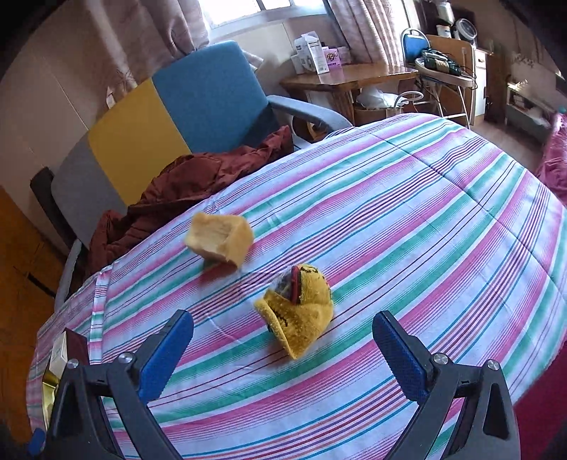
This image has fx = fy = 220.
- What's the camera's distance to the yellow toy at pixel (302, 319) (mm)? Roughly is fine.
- 169 mm.
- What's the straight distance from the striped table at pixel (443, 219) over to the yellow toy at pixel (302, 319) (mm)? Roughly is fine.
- 210 mm.
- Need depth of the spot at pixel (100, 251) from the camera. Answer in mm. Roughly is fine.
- 469 mm.
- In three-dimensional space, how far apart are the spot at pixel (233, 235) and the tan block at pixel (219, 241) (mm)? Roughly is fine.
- 19 mm.
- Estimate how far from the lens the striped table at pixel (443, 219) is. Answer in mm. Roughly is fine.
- 214 mm.
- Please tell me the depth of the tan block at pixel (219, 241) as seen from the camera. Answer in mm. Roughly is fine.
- 252 mm.
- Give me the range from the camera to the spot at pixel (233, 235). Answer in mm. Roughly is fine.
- 248 mm.
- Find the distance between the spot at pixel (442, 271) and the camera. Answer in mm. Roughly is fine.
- 181 mm.
